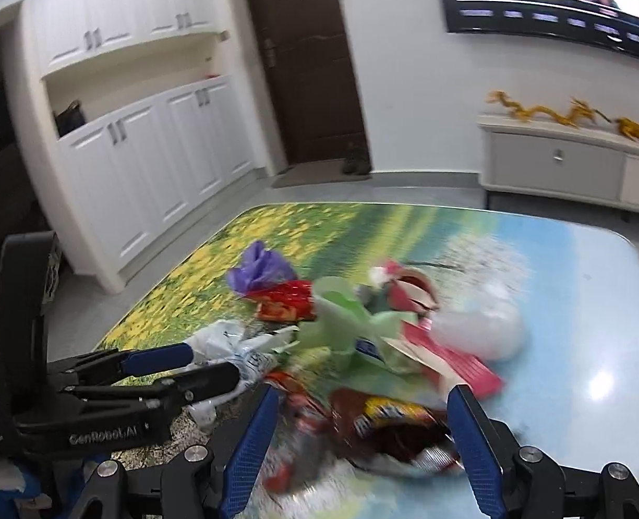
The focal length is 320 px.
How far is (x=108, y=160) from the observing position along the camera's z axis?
1.452 m

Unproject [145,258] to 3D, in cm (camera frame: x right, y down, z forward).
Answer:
(-106.8, -4.1, 176.8)

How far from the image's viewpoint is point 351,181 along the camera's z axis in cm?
196.3

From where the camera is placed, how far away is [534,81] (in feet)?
3.445

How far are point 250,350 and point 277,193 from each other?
6.662 feet

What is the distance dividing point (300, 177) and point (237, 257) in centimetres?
200.0

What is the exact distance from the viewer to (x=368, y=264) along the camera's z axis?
0.317 metres

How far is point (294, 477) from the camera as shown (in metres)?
0.148

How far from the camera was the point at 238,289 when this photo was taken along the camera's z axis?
28.0cm

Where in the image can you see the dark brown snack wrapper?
[387,420]

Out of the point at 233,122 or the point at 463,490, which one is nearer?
the point at 463,490

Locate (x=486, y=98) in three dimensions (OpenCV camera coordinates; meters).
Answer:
(0.735, -0.789, 1.225)

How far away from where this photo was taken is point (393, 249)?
1.081ft

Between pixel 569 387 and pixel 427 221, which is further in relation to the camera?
pixel 427 221

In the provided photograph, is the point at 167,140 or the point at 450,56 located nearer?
the point at 450,56

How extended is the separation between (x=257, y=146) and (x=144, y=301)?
7.599 ft

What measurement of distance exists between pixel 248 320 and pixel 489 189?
125.1 centimetres

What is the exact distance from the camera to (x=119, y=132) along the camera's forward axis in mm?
1485
